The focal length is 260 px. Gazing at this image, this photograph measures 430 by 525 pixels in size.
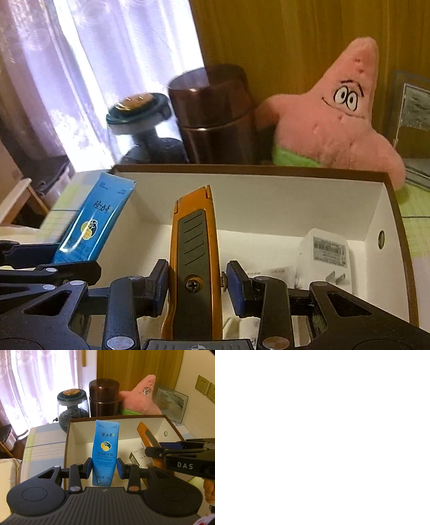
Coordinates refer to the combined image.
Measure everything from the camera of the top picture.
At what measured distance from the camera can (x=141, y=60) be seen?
123.5 centimetres

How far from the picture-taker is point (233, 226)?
1.179ft

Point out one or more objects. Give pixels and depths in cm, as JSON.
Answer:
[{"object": "orange-and-black utility knife", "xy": [195, 259], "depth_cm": 13.2}, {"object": "white plug adapter", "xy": [323, 259], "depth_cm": 25.9}]

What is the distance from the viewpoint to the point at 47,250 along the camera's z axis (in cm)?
17.6

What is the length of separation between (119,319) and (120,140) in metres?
0.361

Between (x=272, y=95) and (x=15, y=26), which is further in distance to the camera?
(x=15, y=26)

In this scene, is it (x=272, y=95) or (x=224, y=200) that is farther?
(x=272, y=95)

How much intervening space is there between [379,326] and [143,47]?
4.519 ft

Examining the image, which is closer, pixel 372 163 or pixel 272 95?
pixel 372 163

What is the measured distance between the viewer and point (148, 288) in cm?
9.5

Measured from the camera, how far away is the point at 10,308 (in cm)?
8.0

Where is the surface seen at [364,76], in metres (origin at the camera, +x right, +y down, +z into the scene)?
(0.206, -0.140, 0.308)

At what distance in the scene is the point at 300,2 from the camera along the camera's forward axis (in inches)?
12.21

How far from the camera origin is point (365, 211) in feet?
0.914

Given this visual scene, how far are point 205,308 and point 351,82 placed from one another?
34.3cm

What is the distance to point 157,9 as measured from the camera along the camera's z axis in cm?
108.5

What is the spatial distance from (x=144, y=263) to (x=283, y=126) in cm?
27.4

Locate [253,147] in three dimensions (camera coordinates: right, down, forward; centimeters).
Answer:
(5.6, -4.0, 37.9)
